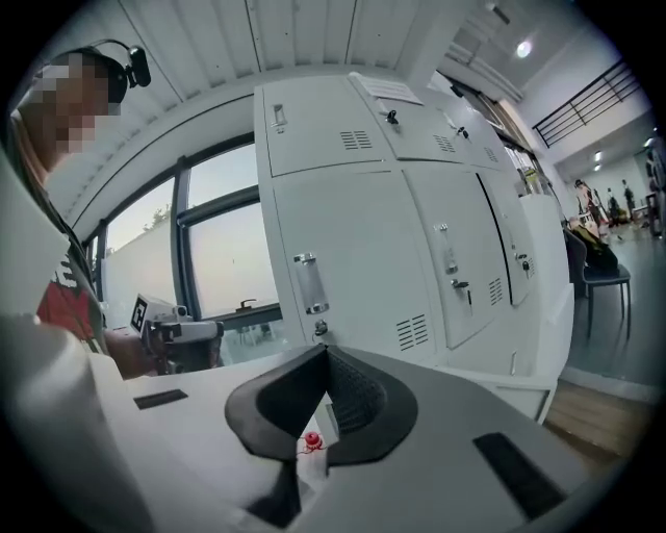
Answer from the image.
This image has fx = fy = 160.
Prompt: Estimate the true distance between the point at (x=229, y=146) and the point at (x=297, y=246). Roughly is fine. Say it as you would aloud.
Response: Sixty inches

Prompt: From the camera's point of view, is the point at (x=339, y=328) more than 27 inches away? Reply YES or NO.
Response: NO

Prompt: Compare the depth of the point at (x=229, y=146) and the point at (x=297, y=246). Which is farther?
Response: The point at (x=229, y=146)

